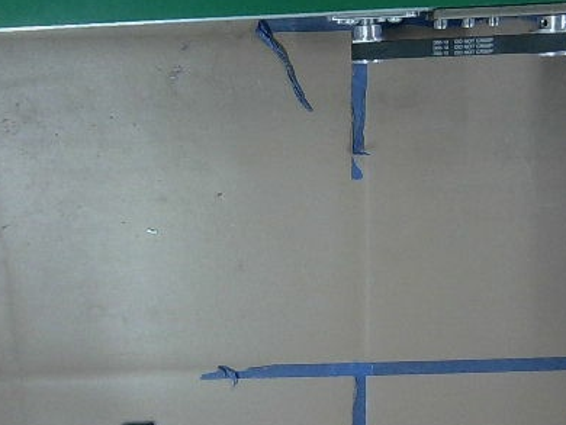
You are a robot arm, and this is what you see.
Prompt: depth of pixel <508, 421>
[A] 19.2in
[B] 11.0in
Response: [A]

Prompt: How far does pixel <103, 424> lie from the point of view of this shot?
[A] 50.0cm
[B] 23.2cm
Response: [A]

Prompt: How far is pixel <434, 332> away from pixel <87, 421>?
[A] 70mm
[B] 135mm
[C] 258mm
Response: [C]

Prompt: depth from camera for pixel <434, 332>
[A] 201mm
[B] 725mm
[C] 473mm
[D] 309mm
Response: [C]

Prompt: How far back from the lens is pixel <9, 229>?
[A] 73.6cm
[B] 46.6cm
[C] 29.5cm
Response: [B]

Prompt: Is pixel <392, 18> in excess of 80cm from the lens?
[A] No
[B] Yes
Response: [A]

